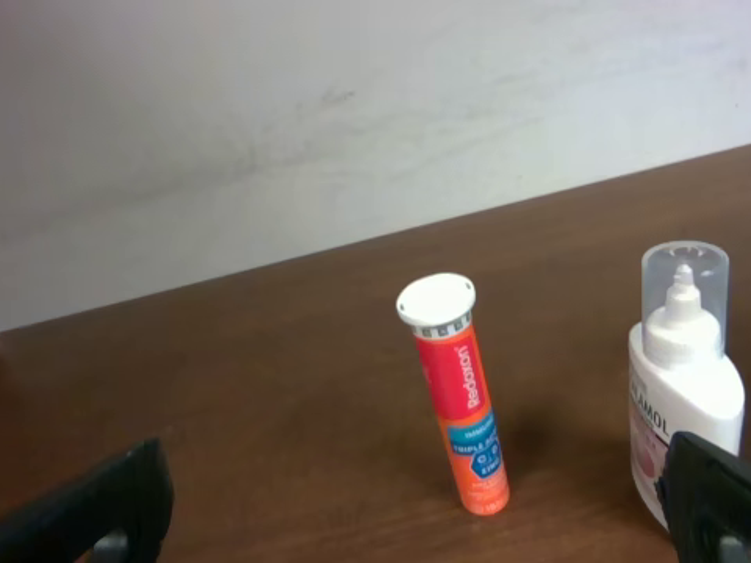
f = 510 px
Suppose the white squeeze bottle at pixel (686,383) gets towed away from the orange tube at pixel (459,391). Which side of the white squeeze bottle at pixel (686,383) is at the back, right or left?
left

Viewing the camera frame through a mirror by mistake, on which side of the gripper would the white squeeze bottle at pixel (686,383) seem to be, right or left?
left

